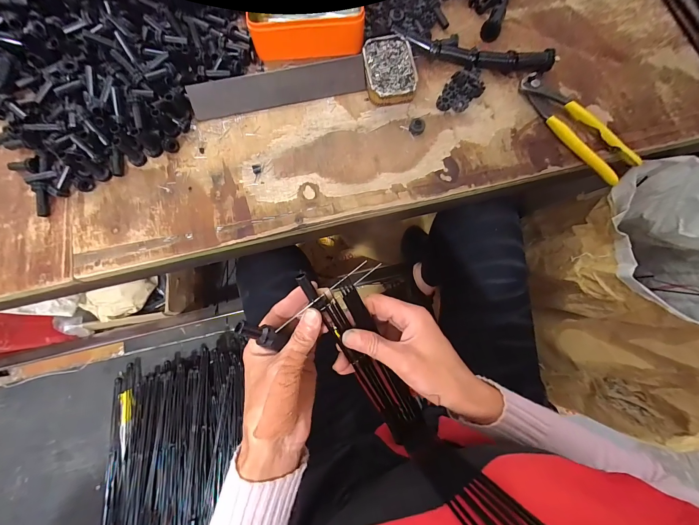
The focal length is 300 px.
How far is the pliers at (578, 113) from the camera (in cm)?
36.9
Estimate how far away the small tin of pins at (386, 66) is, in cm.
38.5
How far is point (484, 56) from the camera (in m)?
0.370
